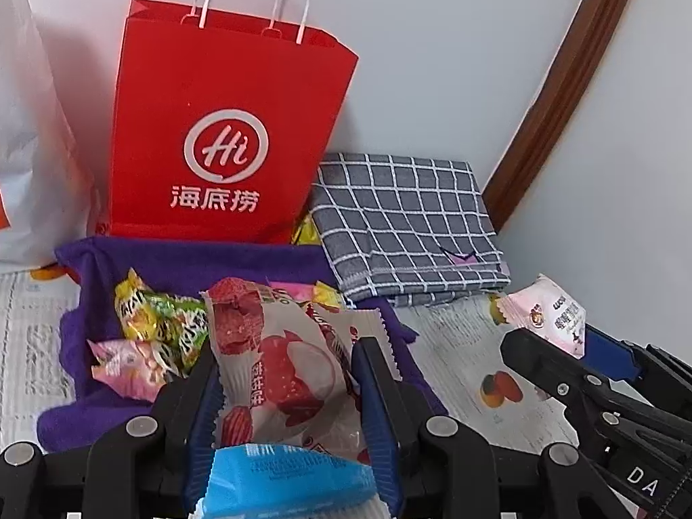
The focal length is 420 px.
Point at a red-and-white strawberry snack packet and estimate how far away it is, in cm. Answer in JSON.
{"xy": [288, 384], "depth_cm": 9.5}
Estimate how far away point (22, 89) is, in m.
0.26
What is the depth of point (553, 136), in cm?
63.5
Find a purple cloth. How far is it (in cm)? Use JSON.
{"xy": [179, 267], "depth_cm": 45.3}
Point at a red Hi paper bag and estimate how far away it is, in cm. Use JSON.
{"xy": [227, 102], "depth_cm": 36.7}
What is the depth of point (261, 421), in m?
0.09
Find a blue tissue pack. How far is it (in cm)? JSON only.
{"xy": [257, 482], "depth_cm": 25.5}
